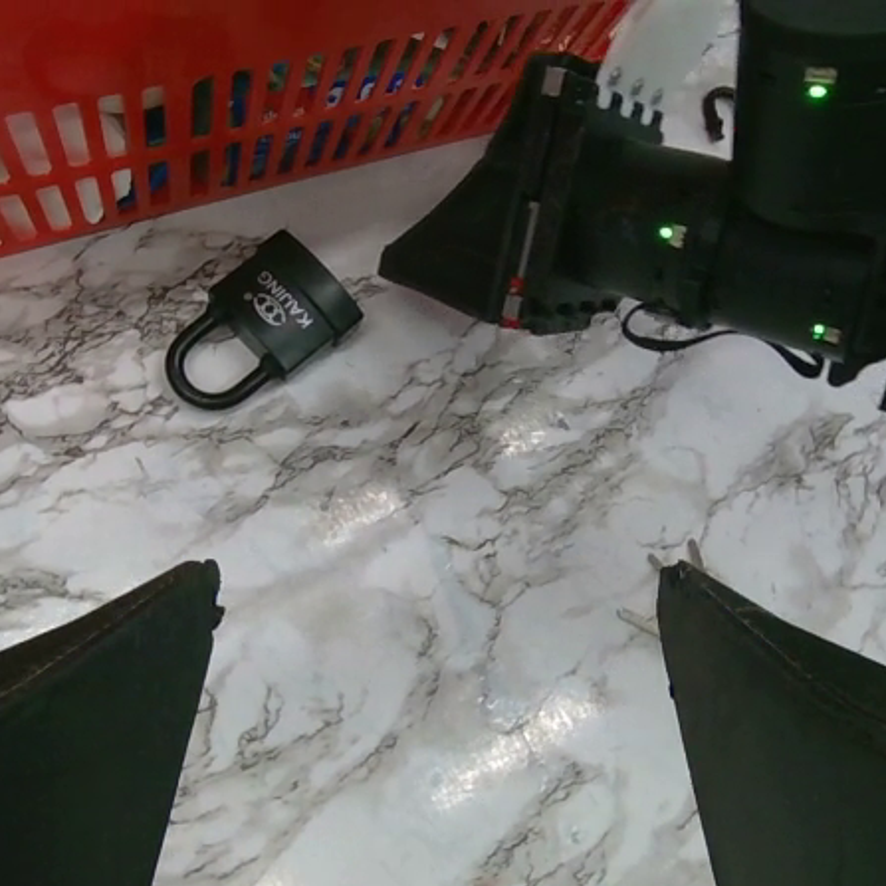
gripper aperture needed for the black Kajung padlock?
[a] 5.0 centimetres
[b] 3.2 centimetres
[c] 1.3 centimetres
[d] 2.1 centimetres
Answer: [a]
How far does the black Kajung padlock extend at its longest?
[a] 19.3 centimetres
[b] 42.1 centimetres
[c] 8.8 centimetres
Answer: [c]
